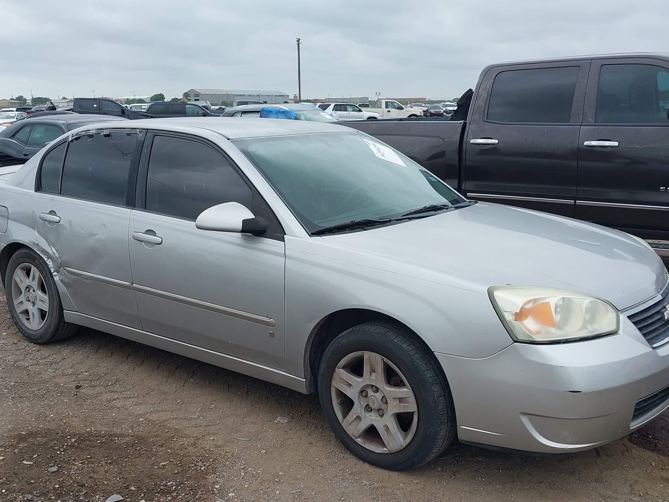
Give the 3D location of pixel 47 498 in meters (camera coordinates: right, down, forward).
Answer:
(-1.31, 1.13, 3.23)

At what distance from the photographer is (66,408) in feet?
13.8

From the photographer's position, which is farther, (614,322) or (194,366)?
(194,366)

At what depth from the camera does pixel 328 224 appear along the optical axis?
376 centimetres

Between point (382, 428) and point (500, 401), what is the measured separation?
62 centimetres

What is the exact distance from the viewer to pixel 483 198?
7.10 metres

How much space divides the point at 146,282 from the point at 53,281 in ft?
3.44

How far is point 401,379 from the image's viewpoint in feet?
10.9

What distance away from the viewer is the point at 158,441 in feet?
12.5

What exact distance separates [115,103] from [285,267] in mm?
25012

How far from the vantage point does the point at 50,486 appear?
3.33 meters

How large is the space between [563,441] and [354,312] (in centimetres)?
108

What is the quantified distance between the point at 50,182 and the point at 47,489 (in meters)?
2.40

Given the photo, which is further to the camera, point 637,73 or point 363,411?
point 637,73

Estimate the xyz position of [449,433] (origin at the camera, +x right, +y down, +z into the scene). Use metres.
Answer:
(0.51, 0.81, 3.24)

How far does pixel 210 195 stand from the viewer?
4.08 m

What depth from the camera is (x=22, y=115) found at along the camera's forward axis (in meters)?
33.0

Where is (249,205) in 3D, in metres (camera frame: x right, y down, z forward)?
(-0.45, -0.24, 3.87)

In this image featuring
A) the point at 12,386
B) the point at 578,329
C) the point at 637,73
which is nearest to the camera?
the point at 578,329

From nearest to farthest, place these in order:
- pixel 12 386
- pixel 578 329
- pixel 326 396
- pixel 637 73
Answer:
pixel 578 329
pixel 326 396
pixel 12 386
pixel 637 73

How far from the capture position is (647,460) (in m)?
3.55

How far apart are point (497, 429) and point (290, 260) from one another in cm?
126
